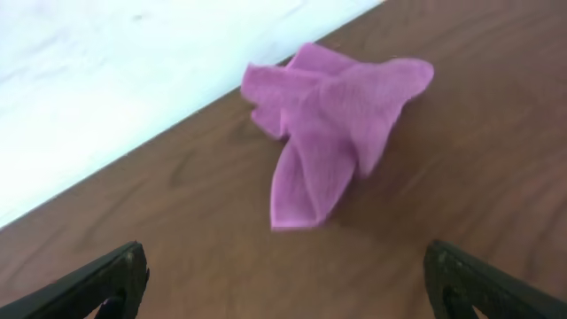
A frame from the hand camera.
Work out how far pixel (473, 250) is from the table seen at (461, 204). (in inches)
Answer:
Roughly 1.4 inches in a straight line.
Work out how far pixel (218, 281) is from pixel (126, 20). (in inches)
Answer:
Roughly 11.2 inches in a straight line.
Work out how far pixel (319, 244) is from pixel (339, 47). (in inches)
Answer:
Roughly 9.9 inches in a straight line.
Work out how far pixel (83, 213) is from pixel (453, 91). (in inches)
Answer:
Roughly 17.9 inches in a straight line.
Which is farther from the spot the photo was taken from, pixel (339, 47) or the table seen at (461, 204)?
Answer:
Pixel (339, 47) is deeper.
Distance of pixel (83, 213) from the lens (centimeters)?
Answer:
Roughly 36.5 centimeters.
